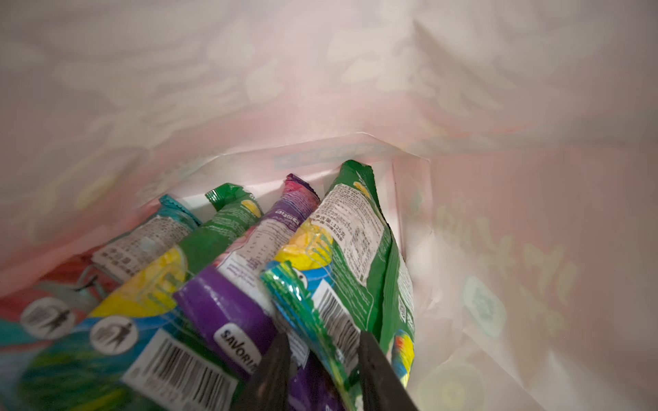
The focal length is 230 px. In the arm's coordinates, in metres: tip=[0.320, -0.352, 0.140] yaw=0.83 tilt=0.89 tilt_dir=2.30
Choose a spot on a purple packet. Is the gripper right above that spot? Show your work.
Purple packet: at (249, 277)
Where the gripper would land: (322, 349)
Error right in the picture ≈ -0.032 m
Error up in the picture ≈ 0.028 m
Picture right, in the arm's axes = (cos(yaw), sin(yaw)) = (cos(0.83), sin(0.83)) = (0.675, 0.738)
Picture up, in the arm's axes = (-sin(yaw), cos(yaw)) = (-0.738, 0.675)
Move = error right × picture right + error up × picture up = -0.032 × (0.675, 0.738) + 0.028 × (-0.738, 0.675) = (-0.042, -0.005) m
Target = tip + move = (0.320, -0.352) + (-0.042, -0.005) = (0.278, -0.357) m
Distance to move = √((-0.042)² + (-0.005)²) = 0.042 m
Lined up (within 0.02 m)? 0.042 ≥ 0.02, so no
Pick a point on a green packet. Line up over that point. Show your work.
Green packet: at (341, 249)
Where the gripper would land: (322, 349)
Error right in the picture ≈ 0.011 m
Error up in the picture ≈ 0.043 m
Picture right, in the arm's axes = (cos(yaw), sin(yaw)) = (cos(0.83), sin(0.83)) = (0.675, 0.738)
Picture up, in the arm's axes = (-sin(yaw), cos(yaw)) = (-0.738, 0.675)
Move = error right × picture right + error up × picture up = 0.011 × (0.675, 0.738) + 0.043 × (-0.738, 0.675) = (-0.024, 0.037) m
Target = tip + move = (0.320, -0.352) + (-0.024, 0.037) = (0.296, -0.315) m
Distance to move = √((-0.024)² + 0.037²) = 0.044 m
Lined up before the move (within 0.02 m)? 0.044 ≥ 0.02, so no
